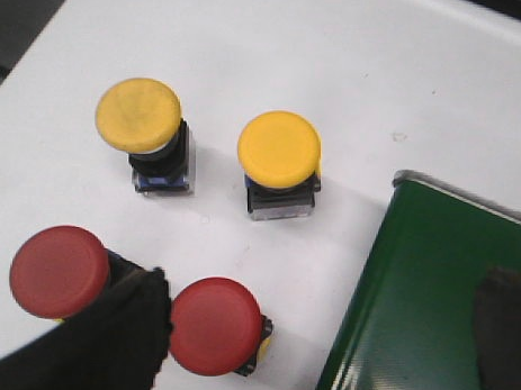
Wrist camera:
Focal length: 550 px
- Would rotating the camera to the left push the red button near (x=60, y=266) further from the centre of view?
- no
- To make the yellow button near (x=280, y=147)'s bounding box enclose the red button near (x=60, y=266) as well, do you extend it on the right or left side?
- left
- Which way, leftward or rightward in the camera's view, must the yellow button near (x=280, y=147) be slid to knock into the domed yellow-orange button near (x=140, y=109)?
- leftward
